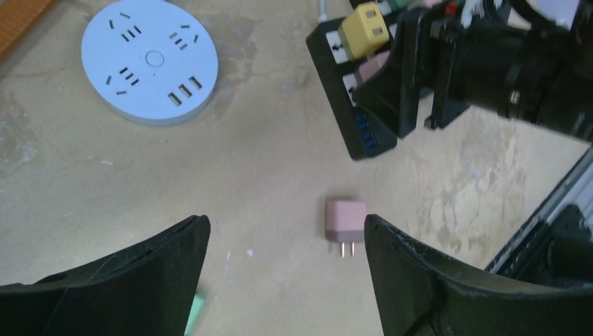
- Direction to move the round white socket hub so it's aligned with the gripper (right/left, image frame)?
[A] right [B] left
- [A]
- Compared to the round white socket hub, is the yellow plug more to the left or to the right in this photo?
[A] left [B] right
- [B]
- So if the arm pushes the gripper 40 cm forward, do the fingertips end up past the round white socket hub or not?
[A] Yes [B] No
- [A]
